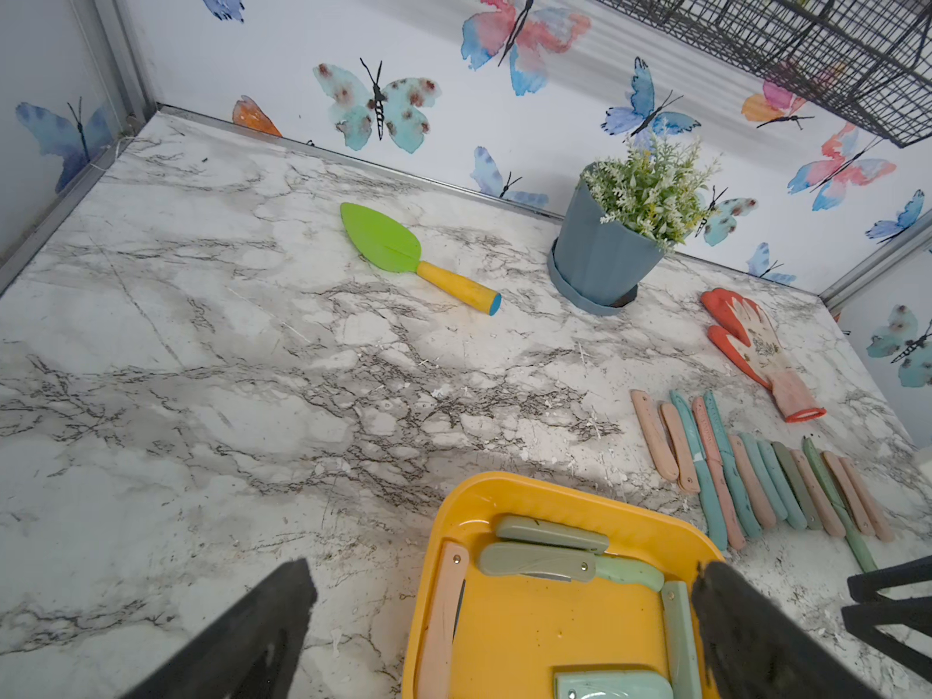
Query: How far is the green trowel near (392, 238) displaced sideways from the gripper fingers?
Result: 0.118 m to the left
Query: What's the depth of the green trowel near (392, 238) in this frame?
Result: approx. 0.448 m
